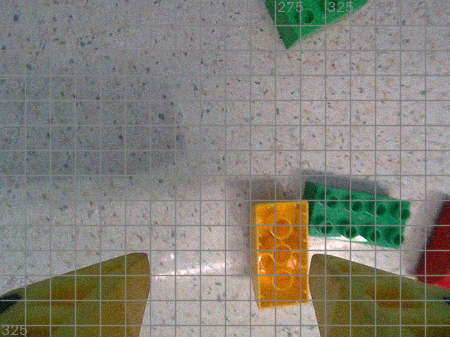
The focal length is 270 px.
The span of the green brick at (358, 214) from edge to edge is 3.0 cm.
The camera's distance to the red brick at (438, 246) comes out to 18.7 cm.
